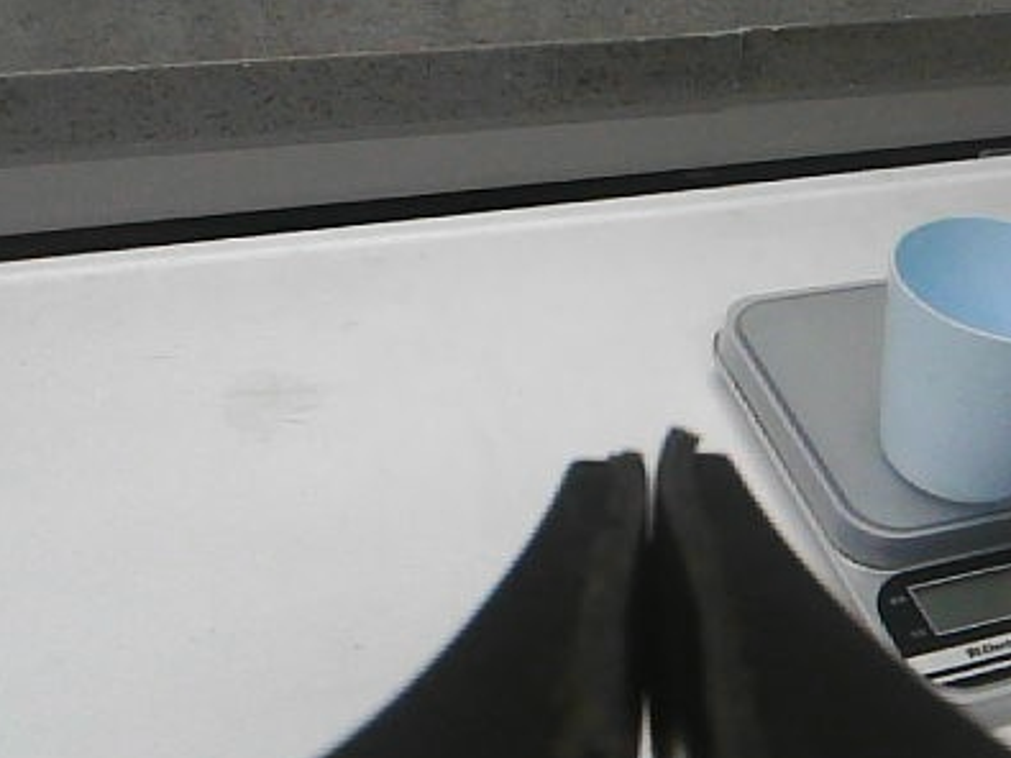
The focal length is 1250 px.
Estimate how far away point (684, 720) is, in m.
0.093
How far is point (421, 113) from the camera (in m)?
0.620
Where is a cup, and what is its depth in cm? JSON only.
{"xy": [999, 311], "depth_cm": 46.5}
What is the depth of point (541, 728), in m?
0.072
